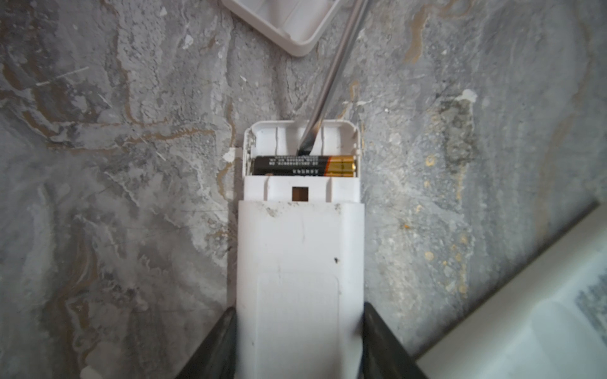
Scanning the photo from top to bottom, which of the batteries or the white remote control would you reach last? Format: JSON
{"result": "the white remote control"}
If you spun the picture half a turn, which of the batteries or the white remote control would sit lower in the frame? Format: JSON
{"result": "the batteries"}
